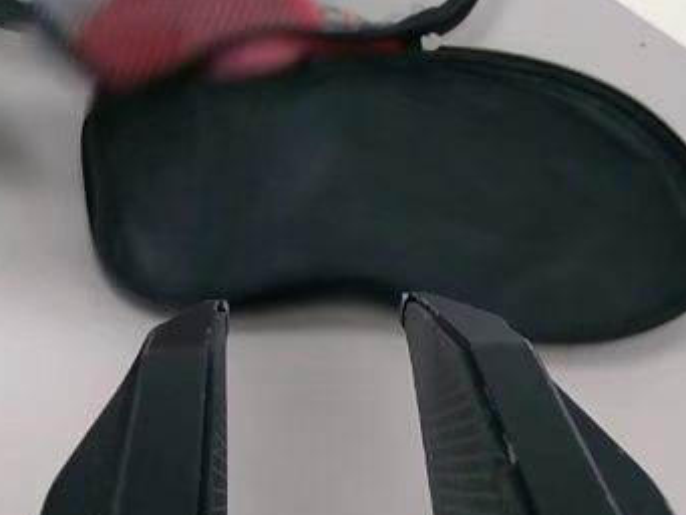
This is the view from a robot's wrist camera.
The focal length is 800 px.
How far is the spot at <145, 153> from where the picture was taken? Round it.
Roughly 29 cm

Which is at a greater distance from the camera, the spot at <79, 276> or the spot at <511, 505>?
The spot at <79, 276>

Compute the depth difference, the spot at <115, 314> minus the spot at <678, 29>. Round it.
Roughly -22 cm

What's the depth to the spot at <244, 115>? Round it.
Roughly 31 cm

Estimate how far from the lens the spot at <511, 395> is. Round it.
Roughly 8 cm

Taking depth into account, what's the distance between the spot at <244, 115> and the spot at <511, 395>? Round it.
Roughly 26 cm

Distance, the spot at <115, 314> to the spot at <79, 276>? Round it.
Roughly 2 cm

